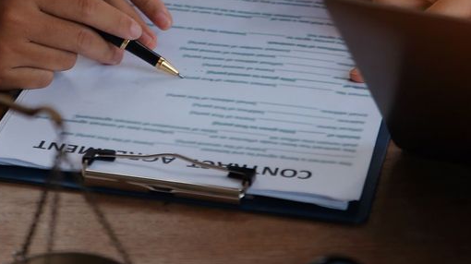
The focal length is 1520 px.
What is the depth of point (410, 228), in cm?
79.4
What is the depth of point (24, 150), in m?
0.859
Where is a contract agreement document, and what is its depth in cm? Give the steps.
Pixel: (217, 93)
Endpoints: (0, 122), (364, 87)
Size in the image = sqrt((364 - 0)**2 + (122 - 87)**2) = 366 px
True size ~ 21.9 cm
Distance from the camera = focal length * true size / size in the image = 1520 * 21.9 / 366 = 91.0 cm
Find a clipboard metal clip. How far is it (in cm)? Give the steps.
Pixel: (167, 183)
Endpoints: (82, 168), (250, 187)
Size in the image = sqrt((250 - 82)**2 + (187 - 168)**2) = 169 px
True size ~ 9.1 cm
Distance from the camera = focal length * true size / size in the image = 1520 * 9.1 / 169 = 81.8 cm
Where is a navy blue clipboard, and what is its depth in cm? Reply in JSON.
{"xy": [246, 205], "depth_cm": 80.9}
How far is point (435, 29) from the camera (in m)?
0.736
